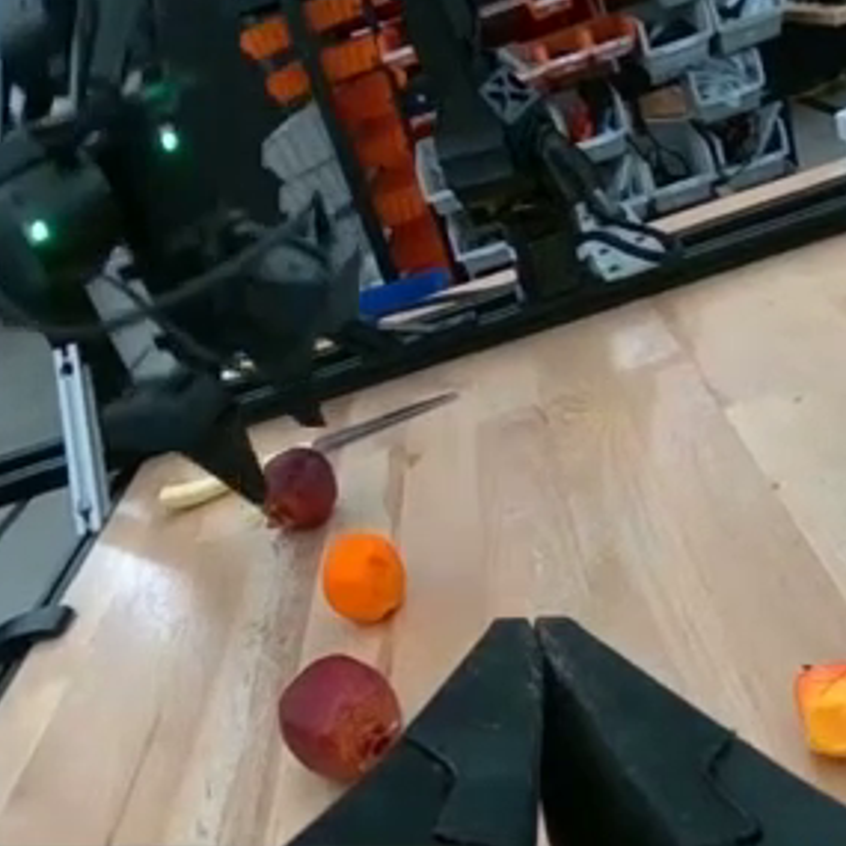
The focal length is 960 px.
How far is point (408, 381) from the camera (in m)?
0.731
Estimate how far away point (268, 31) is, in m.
2.572
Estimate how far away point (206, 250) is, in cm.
47.5
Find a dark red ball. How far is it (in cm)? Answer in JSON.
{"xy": [298, 488], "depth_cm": 55.9}
